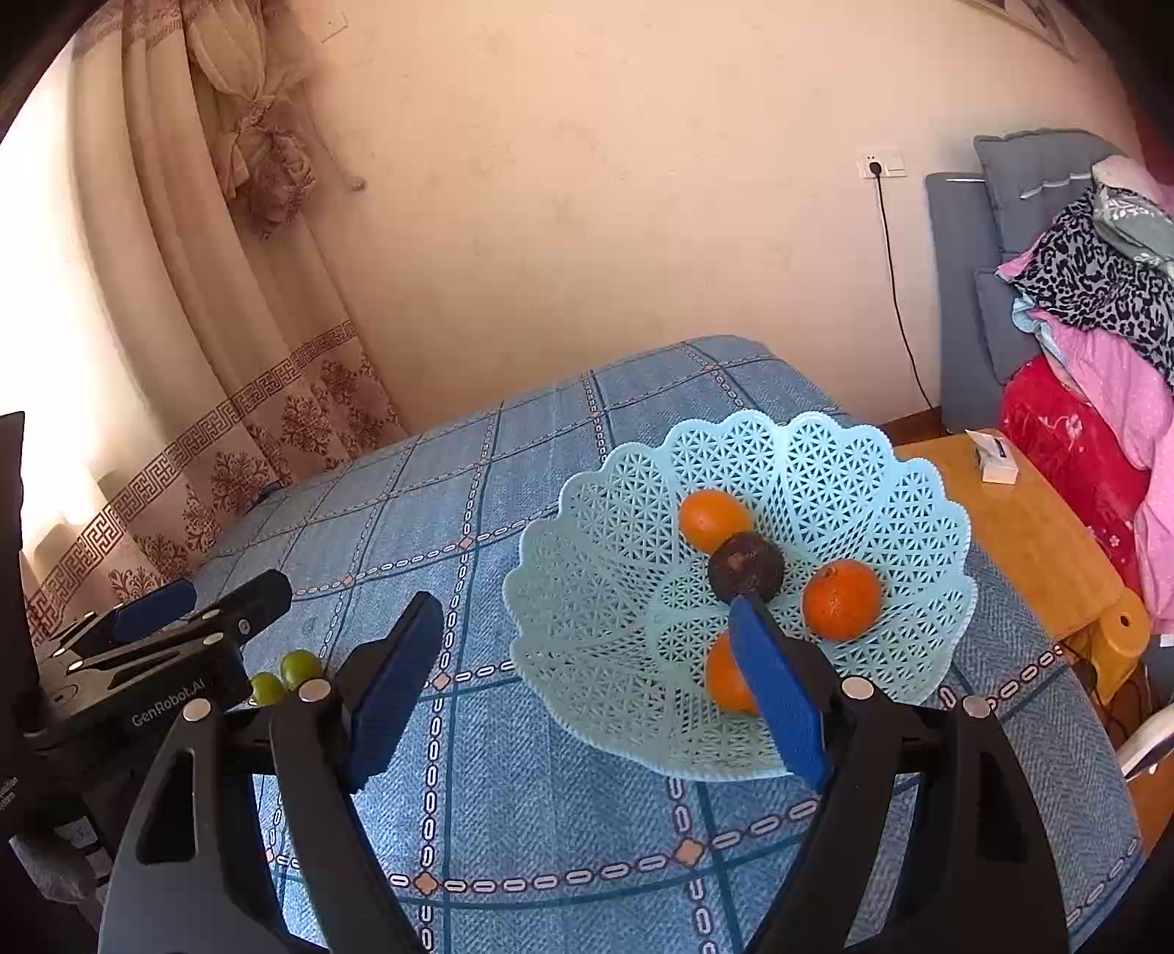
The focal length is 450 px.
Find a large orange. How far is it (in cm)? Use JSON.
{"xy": [711, 518], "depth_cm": 23.6}
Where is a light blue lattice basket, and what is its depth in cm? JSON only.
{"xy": [617, 614], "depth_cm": 22.9}
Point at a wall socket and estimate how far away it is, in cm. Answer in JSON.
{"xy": [890, 160], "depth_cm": 79.1}
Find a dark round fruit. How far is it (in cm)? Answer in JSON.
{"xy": [748, 564], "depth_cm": 20.3}
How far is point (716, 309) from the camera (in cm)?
108.1
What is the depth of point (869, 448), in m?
0.21
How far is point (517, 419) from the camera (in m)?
0.52
